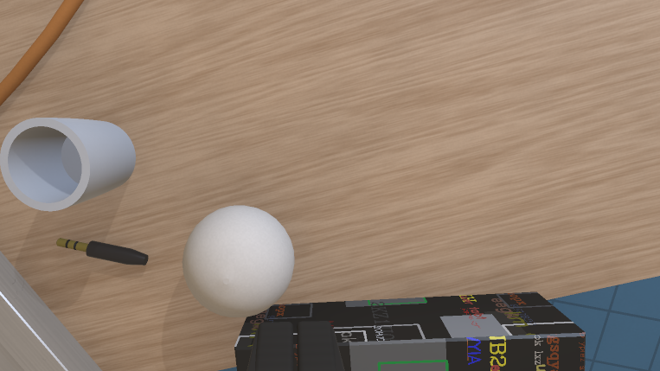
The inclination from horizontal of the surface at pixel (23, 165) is 89 deg.
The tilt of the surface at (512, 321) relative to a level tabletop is 90 deg.
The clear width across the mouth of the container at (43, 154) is 0.025 m.
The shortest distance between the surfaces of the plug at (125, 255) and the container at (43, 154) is 0.021 m.
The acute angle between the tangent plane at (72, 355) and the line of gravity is 0 deg.
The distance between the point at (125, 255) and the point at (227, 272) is 0.060 m.
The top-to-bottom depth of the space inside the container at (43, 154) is 0.027 m.
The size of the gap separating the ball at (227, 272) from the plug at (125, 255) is 0.025 m.
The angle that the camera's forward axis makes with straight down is 9 deg.
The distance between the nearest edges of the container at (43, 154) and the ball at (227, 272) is 0.035 m.
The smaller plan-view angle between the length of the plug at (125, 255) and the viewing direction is 78 deg.
